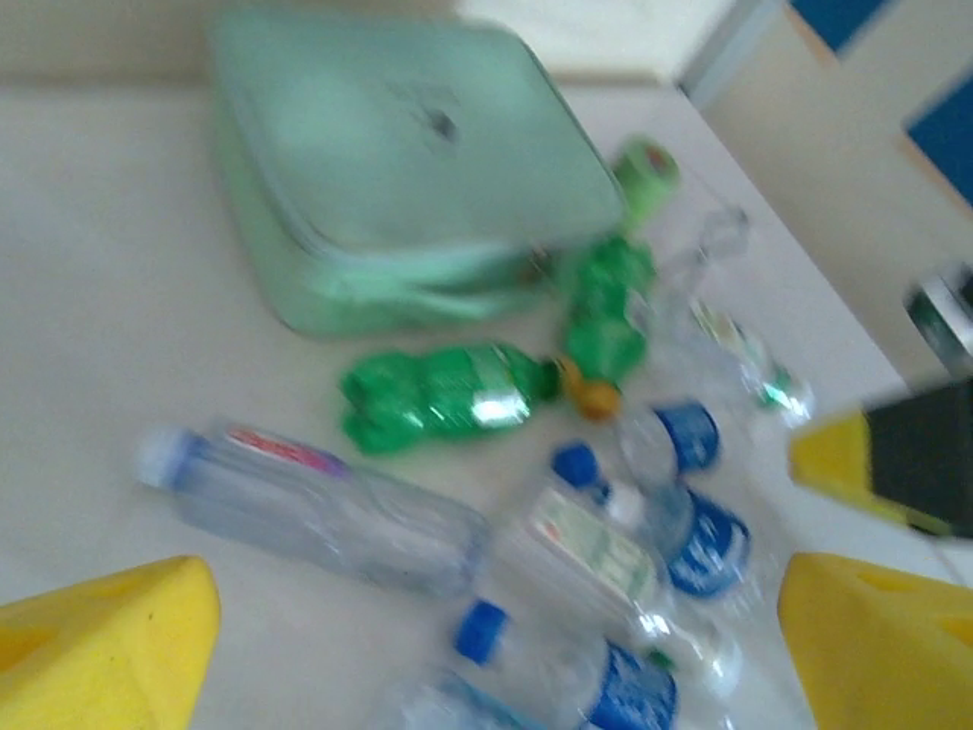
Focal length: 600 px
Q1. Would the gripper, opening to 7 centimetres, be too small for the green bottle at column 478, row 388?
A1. No.

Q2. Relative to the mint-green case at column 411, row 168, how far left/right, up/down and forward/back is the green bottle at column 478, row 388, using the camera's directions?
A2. Right 4.3 centimetres, then down 13.9 centimetres, then back 2.8 centimetres.

